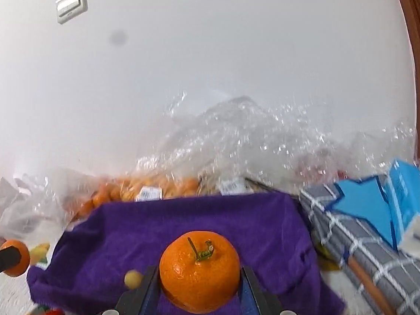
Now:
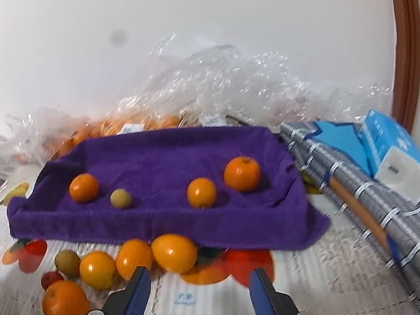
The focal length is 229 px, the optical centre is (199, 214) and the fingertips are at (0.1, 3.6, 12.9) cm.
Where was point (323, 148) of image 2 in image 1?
[343, 222]
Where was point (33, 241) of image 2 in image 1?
[52, 310]
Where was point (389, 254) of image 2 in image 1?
out of view
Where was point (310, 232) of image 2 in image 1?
out of view
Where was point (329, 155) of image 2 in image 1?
[349, 233]
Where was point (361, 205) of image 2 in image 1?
[378, 290]
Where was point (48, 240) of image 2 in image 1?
[66, 312]
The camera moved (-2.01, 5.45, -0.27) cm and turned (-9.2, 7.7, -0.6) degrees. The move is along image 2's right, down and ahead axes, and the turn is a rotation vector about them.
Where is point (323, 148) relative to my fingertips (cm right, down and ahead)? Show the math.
Same point in image 1: (343, 222)
Lens distortion: too large to triangulate
Depth ≈ 24.4 cm
Right of the camera ≈ 15.3 cm
Down from the camera ≈ -8.1 cm
From the fingertips = (right, down, depth) - fingertips = (15.3, -8.1, 24.4) - (0.1, 3.6, 12.9) = (15.2, -11.7, 11.5) cm
Between the fingers? no
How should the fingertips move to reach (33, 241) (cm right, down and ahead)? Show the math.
Same point in image 1: (52, 310)
Lens distortion: too large to triangulate
Depth ≈ 23.4 cm
Right of the camera ≈ -21.2 cm
Down from the camera ≈ 3.4 cm
From the fingertips = (right, down, depth) - fingertips = (-21.2, 3.4, 23.4) - (0.1, 3.6, 12.9) = (-21.3, -0.2, 10.5) cm
Between the fingers? no
